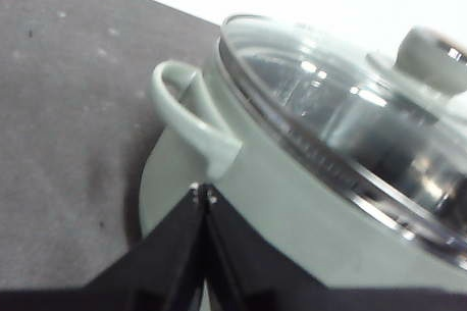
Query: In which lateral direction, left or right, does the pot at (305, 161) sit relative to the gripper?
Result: right
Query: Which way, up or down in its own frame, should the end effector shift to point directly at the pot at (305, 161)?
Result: down
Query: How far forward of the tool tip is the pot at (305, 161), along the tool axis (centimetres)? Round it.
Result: 6
